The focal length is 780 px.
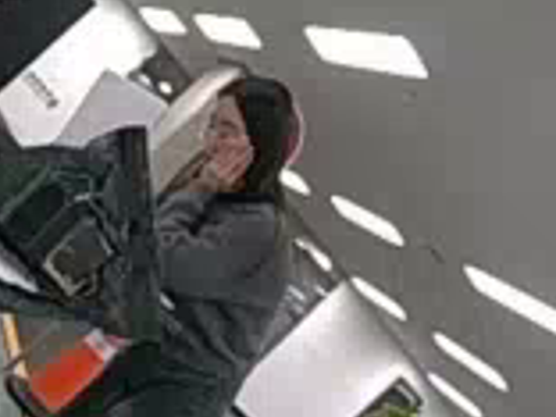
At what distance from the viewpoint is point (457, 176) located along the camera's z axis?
189.31 inches

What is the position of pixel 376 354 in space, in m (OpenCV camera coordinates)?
(0.962, 1.456, 7.633)

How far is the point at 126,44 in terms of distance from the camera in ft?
23.729

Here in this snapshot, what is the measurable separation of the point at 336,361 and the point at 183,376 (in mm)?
5982

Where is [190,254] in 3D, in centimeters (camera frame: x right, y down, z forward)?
(-18.8, 10.1, 164.7)

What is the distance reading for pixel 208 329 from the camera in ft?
5.576

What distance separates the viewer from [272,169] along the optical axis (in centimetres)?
180.8

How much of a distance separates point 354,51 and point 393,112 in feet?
1.493

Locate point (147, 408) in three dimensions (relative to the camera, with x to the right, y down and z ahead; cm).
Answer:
(-29.2, 44.7, 168.9)

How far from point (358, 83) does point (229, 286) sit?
11.444ft

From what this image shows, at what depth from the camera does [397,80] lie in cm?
452.5

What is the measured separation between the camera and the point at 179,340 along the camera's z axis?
169.0 centimetres

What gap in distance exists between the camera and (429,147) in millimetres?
4816

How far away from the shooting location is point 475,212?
16.216ft

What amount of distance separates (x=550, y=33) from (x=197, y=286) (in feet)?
7.093

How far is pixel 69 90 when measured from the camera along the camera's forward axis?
7037 mm
